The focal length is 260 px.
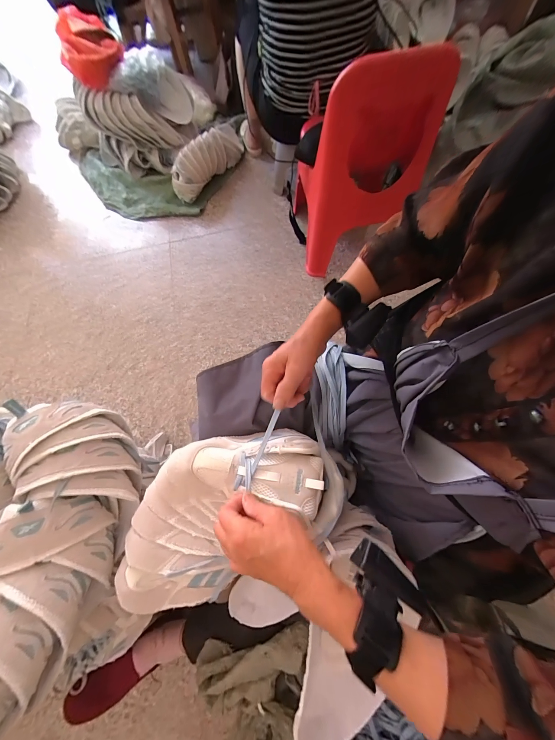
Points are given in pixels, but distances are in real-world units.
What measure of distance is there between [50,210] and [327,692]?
1.88 metres

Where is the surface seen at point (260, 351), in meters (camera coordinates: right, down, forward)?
(-0.028, -0.031, 0.443)

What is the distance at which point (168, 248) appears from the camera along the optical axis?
1.16m

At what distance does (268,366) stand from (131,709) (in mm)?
913

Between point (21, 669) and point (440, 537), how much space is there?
1.702 ft

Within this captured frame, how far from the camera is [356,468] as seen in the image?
1.501 feet

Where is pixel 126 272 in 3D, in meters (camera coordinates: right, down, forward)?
(-0.643, -0.416, 1.128)

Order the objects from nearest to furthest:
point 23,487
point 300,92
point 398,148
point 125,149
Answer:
point 23,487
point 398,148
point 300,92
point 125,149

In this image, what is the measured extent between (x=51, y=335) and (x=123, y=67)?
112.4 cm

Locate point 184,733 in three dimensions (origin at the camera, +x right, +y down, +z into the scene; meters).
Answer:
(-0.218, 0.848, 0.618)

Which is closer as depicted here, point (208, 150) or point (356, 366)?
point (356, 366)

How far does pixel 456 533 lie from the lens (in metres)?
0.31

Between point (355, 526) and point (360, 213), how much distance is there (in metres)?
0.93

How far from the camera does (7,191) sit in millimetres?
1307

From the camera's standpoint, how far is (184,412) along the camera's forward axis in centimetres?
89.2

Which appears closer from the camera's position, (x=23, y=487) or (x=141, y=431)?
(x=23, y=487)

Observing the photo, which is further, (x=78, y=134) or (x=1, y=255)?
(x=78, y=134)

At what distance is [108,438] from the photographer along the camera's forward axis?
1.420 ft

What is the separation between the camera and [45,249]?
4.027 feet

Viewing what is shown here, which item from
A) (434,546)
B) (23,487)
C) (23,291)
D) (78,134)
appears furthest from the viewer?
(78,134)

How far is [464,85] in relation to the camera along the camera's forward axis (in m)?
1.21

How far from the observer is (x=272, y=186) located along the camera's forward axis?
125.4 cm

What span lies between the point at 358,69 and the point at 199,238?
31.69 inches
